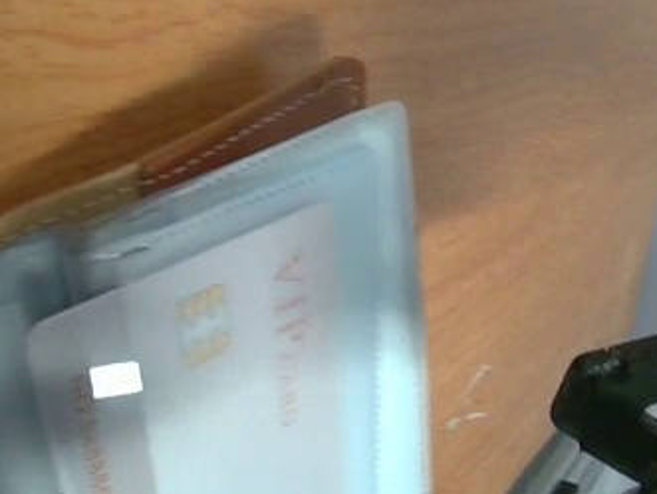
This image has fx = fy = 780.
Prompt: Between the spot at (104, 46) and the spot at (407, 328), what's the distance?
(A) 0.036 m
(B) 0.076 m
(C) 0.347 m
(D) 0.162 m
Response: B

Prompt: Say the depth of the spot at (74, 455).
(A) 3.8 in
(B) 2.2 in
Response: A

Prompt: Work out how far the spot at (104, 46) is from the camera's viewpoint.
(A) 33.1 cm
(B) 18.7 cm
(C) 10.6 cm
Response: C

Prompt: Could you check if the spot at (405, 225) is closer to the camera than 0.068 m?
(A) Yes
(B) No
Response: B

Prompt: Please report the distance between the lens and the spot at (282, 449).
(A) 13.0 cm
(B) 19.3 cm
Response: A

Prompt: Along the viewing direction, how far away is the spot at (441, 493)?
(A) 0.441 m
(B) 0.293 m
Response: B

